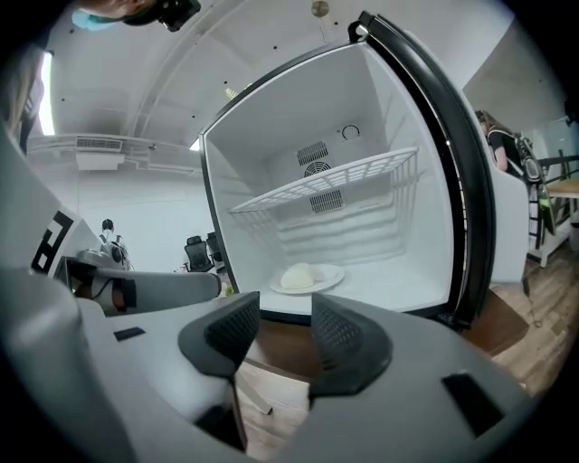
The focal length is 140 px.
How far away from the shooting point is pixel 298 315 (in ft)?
0.728

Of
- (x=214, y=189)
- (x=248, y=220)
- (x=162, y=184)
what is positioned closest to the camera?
(x=214, y=189)

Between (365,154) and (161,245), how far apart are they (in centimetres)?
403.0

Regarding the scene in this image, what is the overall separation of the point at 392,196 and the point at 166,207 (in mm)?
4210

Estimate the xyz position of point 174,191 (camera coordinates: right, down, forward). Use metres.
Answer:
(-3.034, -0.992, 2.987)

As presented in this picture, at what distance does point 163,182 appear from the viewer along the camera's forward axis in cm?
276.2

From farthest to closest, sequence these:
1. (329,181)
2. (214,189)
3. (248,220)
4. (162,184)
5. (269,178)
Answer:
(162,184) > (269,178) > (248,220) > (214,189) > (329,181)

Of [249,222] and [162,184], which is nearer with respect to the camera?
[249,222]

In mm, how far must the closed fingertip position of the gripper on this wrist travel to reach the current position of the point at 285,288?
197

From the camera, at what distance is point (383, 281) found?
0.217 metres

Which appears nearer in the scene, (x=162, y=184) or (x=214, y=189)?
(x=214, y=189)

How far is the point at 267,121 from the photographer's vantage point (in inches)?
10.54

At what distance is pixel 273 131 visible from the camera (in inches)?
12.06

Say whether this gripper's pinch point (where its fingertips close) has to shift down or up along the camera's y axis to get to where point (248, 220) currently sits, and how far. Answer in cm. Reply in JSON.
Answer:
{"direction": "up", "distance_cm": 7.4}

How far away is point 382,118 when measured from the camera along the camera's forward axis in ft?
0.624

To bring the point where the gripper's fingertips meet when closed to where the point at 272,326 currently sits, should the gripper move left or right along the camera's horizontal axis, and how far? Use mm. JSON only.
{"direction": "left", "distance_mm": 24}

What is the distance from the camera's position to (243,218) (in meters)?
0.327

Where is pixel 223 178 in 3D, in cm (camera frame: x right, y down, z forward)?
(-14.9, -11.6, 29.4)

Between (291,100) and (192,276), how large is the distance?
34.1 cm

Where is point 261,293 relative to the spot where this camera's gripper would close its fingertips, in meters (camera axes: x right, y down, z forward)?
(-0.054, 0.100, 0.195)

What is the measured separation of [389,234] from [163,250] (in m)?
4.040

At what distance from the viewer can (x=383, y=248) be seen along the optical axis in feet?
1.051

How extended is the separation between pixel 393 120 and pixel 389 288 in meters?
0.286

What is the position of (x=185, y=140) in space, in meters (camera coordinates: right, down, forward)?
(-2.419, -2.089, 2.482)

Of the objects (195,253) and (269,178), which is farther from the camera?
(195,253)

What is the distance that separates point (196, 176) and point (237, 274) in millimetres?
4438

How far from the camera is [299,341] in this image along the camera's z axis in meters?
0.201
